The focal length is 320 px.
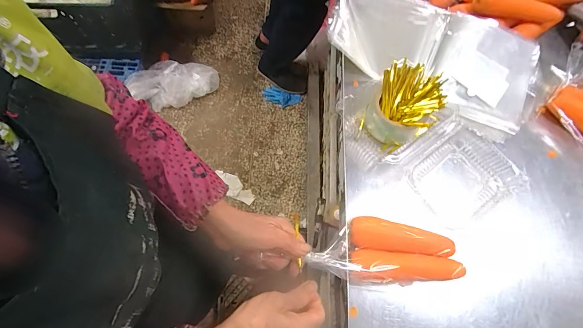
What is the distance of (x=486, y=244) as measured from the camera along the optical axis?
52.4 centimetres

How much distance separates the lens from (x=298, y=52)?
1475 mm

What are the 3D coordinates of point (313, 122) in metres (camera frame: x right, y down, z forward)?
(0.101, -0.196, 1.520)

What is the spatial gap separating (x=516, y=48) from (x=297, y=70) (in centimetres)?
105.6

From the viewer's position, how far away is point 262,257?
43.1 cm

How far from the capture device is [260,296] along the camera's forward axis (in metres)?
0.383

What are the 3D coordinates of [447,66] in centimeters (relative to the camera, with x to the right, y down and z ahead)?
(29.5, -18.4, 61.0)

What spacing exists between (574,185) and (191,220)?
636 mm

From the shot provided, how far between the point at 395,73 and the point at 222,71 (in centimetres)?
123.9

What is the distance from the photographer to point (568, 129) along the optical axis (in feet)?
1.929

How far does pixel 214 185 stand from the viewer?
42.3 cm

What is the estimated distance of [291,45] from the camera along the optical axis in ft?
4.840

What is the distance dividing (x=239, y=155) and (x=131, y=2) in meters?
0.775

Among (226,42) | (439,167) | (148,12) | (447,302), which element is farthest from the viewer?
(226,42)

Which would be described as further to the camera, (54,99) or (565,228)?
(565,228)

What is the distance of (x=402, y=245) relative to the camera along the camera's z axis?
1.559ft

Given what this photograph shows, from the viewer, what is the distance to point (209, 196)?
41.2cm

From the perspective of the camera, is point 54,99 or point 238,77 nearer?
point 54,99

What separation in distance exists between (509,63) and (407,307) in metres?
0.487

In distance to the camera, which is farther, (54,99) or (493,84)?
(493,84)

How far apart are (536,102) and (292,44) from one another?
1032 millimetres

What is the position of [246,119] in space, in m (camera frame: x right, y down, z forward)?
(-0.214, -0.212, 1.534)

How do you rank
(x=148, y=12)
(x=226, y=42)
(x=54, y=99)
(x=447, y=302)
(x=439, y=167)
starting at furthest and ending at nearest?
(x=226, y=42), (x=148, y=12), (x=439, y=167), (x=447, y=302), (x=54, y=99)
